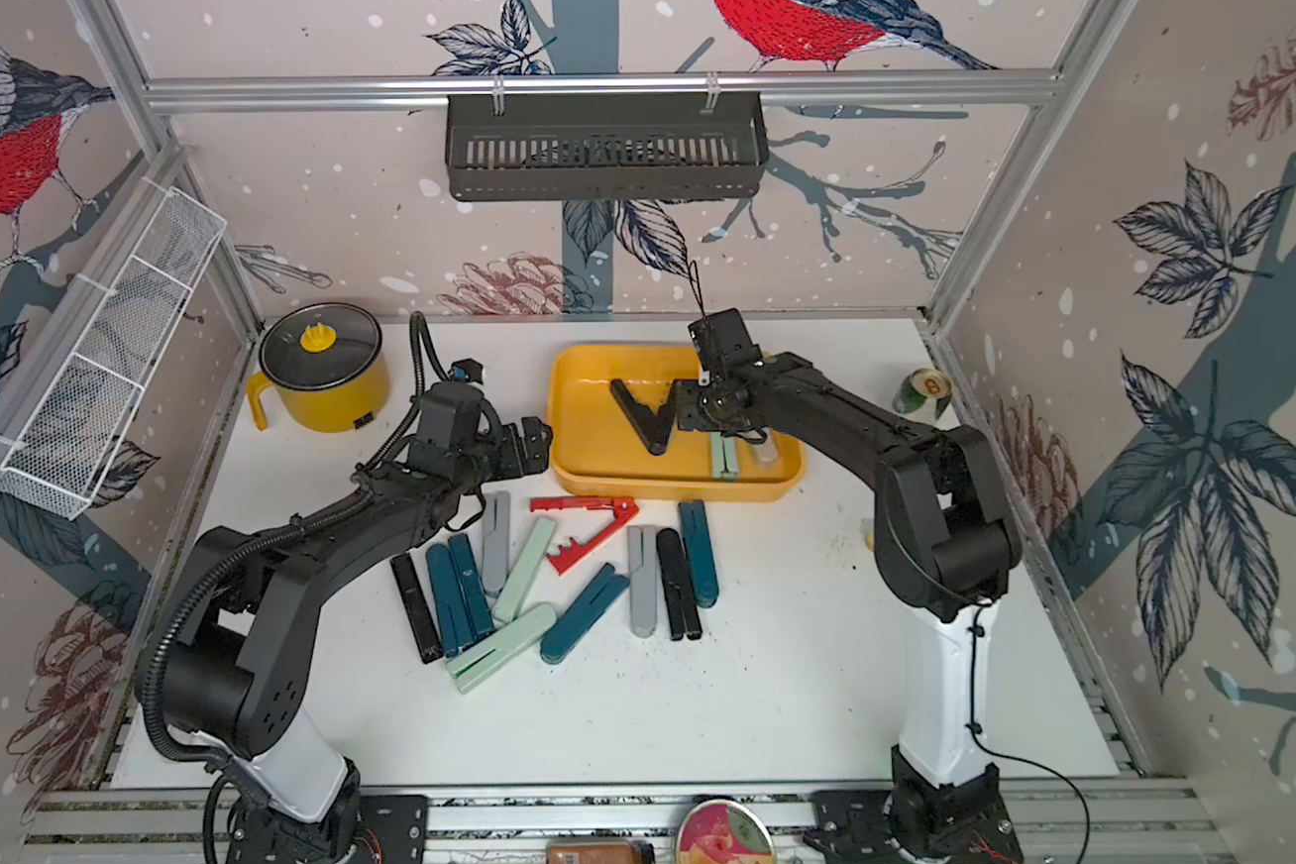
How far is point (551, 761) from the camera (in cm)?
80.0
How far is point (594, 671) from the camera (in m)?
0.859
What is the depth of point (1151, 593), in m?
0.814
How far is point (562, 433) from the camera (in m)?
1.072
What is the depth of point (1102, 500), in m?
0.882
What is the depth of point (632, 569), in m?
0.932
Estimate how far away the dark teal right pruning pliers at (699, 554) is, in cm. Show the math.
Edges: (689, 501), (709, 607)
True size: about 14.1 cm
Size in pixels = sqrt((709 - 689)^2 + (607 - 501)^2) = 108 px
Focal length: about 720 px
Depth = focal length * true size / size in pixels = 720 * 14.1 / 108 = 94.0 cm
